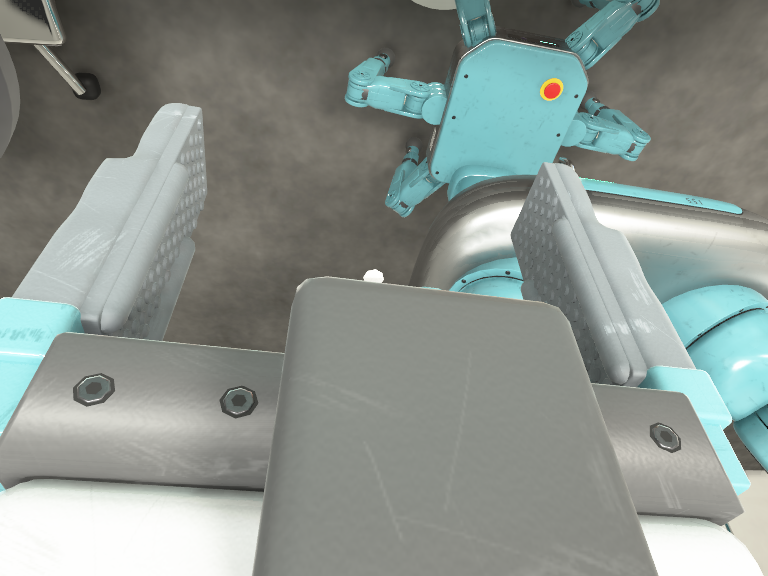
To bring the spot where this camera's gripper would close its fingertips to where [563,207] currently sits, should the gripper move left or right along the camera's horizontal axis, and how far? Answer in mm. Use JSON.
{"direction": "right", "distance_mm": 50}

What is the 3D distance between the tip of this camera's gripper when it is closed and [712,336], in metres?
0.628

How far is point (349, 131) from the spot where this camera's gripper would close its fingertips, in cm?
134.9

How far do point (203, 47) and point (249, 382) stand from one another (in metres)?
1.409

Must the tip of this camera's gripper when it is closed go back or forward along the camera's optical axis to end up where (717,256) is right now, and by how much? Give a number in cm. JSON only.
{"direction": "forward", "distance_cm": 46.7}

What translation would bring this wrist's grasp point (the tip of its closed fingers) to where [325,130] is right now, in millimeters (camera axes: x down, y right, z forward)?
(-399, -157, 1283)

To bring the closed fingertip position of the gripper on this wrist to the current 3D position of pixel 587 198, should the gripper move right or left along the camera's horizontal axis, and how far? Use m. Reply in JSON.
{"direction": "right", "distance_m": 0.058}

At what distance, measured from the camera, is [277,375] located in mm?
72

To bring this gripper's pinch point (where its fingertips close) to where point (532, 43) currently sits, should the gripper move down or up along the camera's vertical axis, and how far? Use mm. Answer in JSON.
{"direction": "up", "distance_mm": 452}

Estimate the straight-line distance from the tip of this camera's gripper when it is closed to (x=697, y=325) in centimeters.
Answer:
62.1

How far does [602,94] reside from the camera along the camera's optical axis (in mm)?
1379

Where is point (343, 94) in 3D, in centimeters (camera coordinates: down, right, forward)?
(-50.4, -10.5, 136.6)

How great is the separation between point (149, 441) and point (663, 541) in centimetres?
6.4

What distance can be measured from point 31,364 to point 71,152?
65.56 inches

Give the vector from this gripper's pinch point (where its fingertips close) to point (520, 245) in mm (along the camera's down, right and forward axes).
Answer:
(20, 45, 6)

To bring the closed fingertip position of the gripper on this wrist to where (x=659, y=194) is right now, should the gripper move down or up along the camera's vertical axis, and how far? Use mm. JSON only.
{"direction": "up", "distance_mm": 79}

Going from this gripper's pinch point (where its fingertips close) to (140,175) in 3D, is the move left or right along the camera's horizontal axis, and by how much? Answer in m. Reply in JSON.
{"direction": "left", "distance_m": 0.048}

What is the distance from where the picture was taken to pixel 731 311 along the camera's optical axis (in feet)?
2.050

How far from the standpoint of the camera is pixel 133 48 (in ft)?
4.181

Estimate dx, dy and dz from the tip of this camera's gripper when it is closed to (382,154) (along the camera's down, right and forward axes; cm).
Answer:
(-34.7, -0.1, 133.9)
